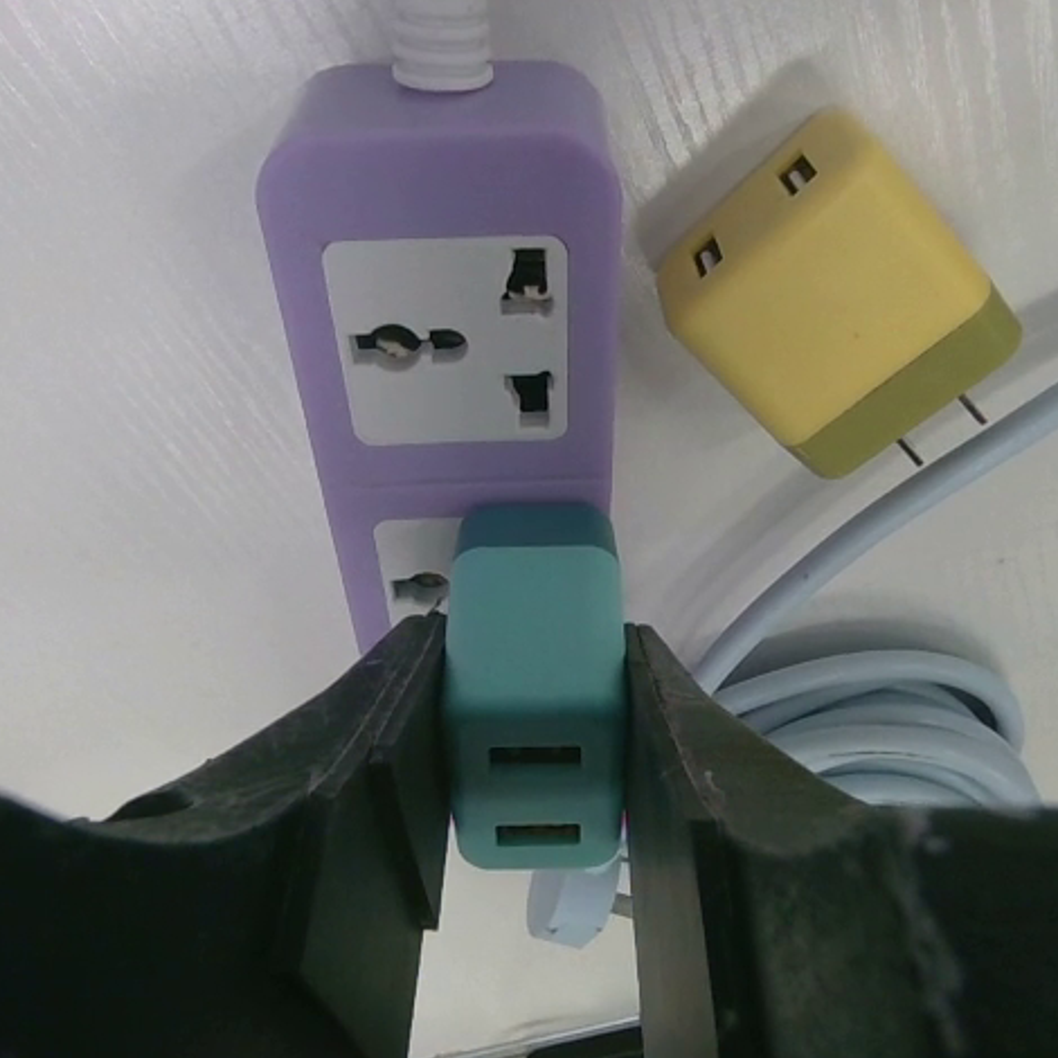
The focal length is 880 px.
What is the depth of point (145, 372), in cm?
16.4
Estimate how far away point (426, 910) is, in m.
0.122
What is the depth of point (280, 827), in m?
0.066
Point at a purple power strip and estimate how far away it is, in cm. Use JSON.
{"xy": [374, 158], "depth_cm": 11.4}
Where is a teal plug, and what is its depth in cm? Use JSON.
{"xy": [536, 698], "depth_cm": 12.2}
